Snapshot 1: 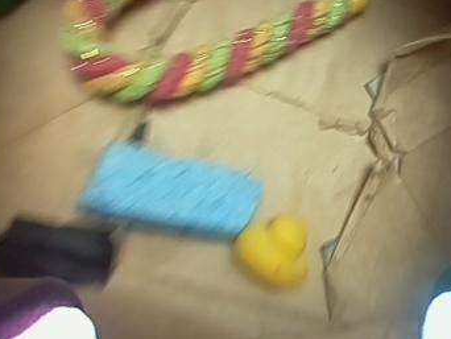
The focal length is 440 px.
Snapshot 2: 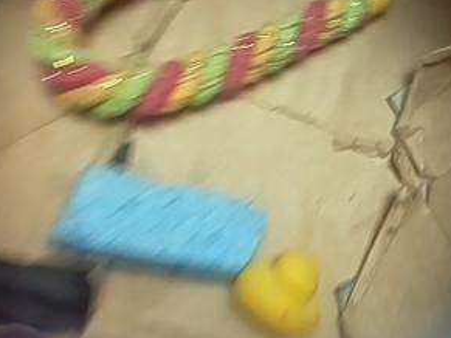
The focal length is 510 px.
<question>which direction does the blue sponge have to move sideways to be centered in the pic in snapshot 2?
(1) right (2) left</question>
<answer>1</answer>
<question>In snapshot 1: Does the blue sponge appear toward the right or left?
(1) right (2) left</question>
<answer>2</answer>
